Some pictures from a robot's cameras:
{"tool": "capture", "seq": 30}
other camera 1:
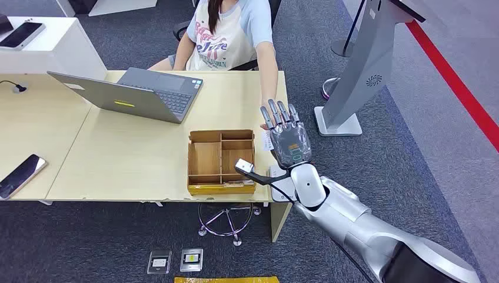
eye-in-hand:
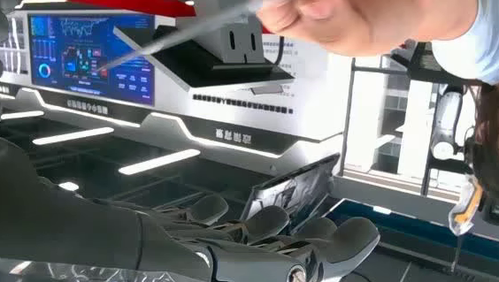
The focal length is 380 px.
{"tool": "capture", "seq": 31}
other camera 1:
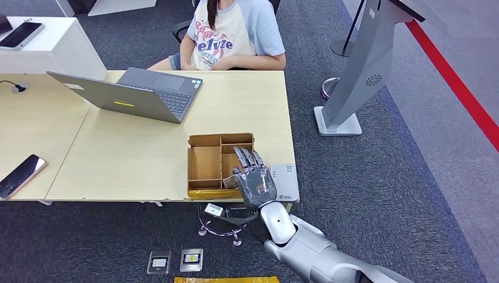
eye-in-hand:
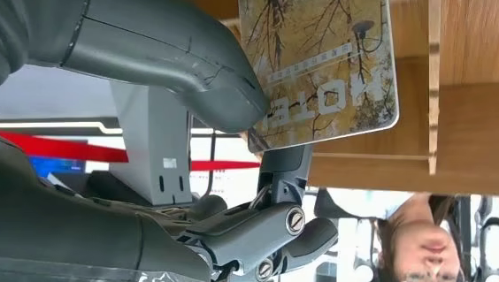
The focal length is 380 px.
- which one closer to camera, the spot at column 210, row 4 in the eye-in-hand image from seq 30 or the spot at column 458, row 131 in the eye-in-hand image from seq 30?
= spot at column 210, row 4 in the eye-in-hand image from seq 30
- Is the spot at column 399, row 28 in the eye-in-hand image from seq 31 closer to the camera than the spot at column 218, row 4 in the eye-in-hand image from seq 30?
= Yes.
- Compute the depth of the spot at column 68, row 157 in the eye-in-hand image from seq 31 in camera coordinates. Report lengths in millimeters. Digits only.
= 1084
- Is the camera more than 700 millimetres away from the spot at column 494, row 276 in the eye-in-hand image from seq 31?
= Yes.
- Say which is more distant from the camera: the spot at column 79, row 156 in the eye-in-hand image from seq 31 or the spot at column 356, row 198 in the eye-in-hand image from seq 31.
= spot at column 79, row 156 in the eye-in-hand image from seq 31
